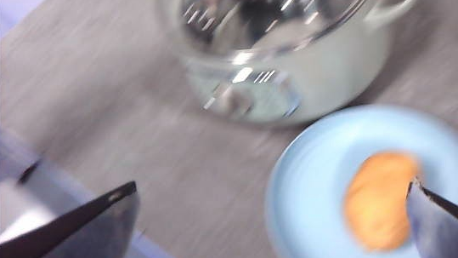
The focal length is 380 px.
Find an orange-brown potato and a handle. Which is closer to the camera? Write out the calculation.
Orange-brown potato: pixel (374, 206), depth ≈ 31.6 cm
Handle: pixel (376, 14), depth ≈ 35.3 cm
Depths: 31.6 < 35.3
Closer to the camera: orange-brown potato
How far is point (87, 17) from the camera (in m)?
0.697
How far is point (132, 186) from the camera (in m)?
0.126
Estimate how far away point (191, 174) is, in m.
0.454
